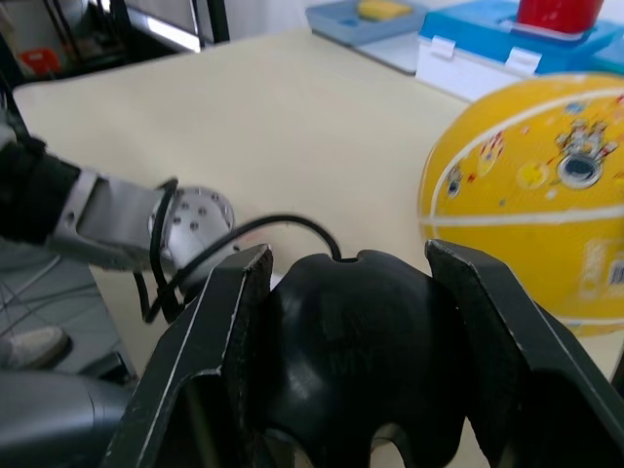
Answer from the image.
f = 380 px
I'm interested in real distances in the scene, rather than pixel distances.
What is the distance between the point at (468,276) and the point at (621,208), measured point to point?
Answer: 6.9 inches
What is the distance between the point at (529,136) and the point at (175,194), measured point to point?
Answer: 8.7 inches
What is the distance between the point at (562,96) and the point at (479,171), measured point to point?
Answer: 2.5 inches
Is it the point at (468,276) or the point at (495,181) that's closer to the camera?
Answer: the point at (468,276)
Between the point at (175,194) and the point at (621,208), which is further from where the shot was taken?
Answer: the point at (175,194)
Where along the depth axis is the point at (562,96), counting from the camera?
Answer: 8.6 inches
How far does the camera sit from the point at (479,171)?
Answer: 8.9 inches
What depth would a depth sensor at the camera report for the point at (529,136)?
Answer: 8.4 inches
